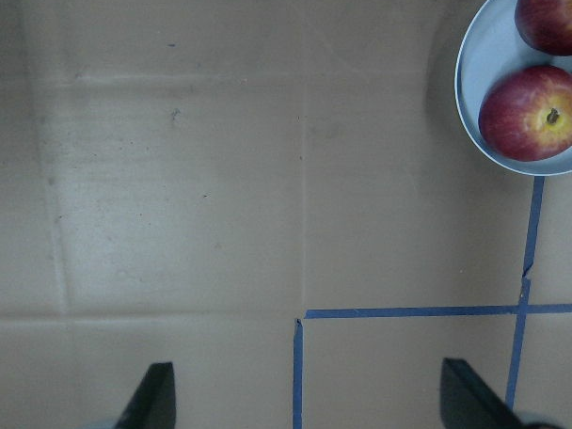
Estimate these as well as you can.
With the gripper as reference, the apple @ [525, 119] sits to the right.
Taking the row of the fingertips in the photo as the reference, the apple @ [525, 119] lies above it.
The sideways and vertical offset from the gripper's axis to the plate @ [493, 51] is 0.186m right and 0.183m up.
